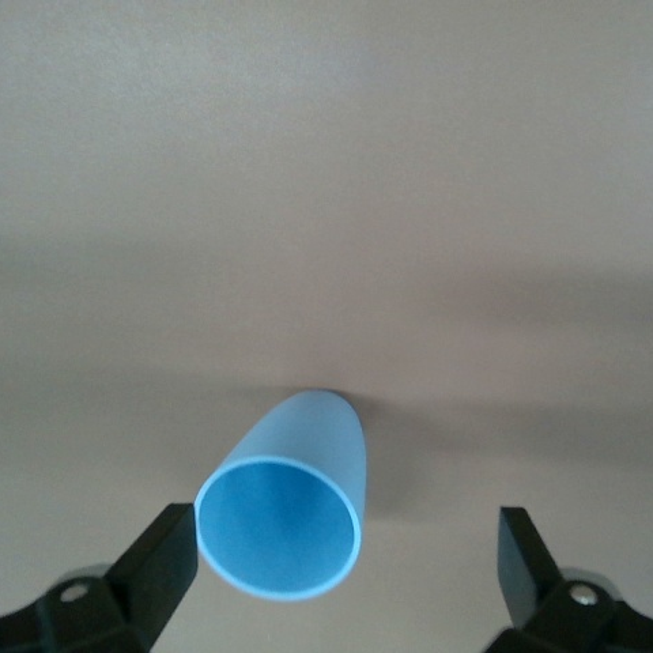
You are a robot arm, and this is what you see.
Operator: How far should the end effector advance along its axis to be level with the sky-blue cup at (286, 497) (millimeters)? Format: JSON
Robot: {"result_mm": 137}
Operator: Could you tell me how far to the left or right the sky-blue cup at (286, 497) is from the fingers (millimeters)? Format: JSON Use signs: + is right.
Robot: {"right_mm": -47}
